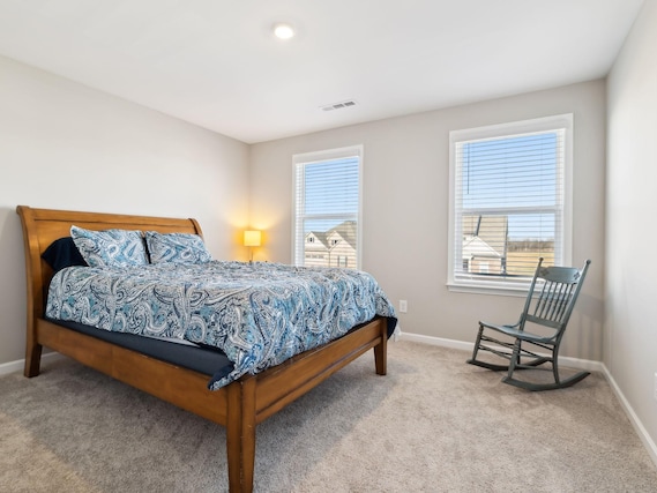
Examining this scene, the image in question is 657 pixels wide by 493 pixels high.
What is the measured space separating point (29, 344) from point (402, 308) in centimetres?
326

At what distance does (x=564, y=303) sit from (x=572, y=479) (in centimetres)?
152

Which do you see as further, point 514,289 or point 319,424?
point 514,289

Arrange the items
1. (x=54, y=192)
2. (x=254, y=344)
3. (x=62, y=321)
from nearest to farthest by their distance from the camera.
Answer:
(x=254, y=344)
(x=62, y=321)
(x=54, y=192)

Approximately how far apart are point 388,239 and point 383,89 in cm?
152

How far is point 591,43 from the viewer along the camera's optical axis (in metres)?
2.42

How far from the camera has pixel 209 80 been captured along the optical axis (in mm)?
2908

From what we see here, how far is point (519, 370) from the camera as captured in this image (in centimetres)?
292

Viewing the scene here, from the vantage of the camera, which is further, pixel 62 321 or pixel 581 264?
pixel 581 264

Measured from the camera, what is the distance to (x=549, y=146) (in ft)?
10.3

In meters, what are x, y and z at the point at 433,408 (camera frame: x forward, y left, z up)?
(2.19, -0.65, -1.01)

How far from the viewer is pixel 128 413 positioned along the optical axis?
199cm

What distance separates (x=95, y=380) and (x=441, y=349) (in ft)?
9.64

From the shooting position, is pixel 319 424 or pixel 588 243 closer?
pixel 319 424

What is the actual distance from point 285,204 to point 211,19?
2.60 meters

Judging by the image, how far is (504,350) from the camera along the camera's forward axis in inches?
128

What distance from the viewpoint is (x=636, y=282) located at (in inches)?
83.0

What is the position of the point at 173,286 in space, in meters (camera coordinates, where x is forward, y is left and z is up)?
(1.79, 0.81, -0.21)

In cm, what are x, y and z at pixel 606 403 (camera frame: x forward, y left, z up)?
(231, -178, -101)

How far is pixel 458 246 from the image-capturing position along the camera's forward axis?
352 centimetres

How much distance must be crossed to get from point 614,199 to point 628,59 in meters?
0.92

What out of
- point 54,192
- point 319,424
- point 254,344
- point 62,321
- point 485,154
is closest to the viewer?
point 254,344

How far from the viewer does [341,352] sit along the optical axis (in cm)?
217
